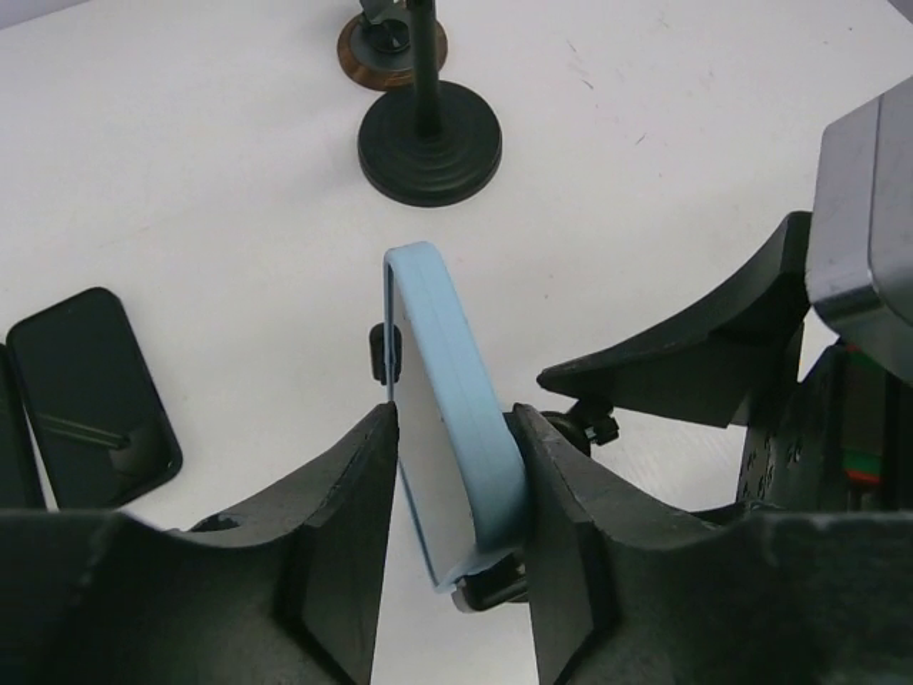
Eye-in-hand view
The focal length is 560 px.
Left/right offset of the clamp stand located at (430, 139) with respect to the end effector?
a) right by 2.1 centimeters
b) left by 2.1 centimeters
b
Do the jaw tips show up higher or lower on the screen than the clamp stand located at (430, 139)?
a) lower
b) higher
a
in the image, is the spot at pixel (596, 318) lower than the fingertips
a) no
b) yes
a
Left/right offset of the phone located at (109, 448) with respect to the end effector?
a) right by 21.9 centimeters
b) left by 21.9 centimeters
b
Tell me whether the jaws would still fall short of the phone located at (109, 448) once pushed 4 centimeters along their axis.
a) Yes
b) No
a
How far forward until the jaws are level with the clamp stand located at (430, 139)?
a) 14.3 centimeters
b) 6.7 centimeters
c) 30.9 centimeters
c
